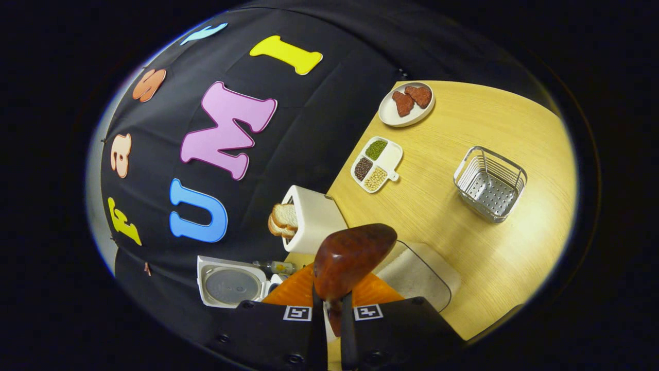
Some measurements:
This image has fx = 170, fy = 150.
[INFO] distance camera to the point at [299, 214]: 39.8 centimetres
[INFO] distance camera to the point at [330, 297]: 8.3 centimetres
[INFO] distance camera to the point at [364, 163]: 49.5 centimetres
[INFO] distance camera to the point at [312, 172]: 66.2 centimetres
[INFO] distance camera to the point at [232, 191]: 56.0 centimetres
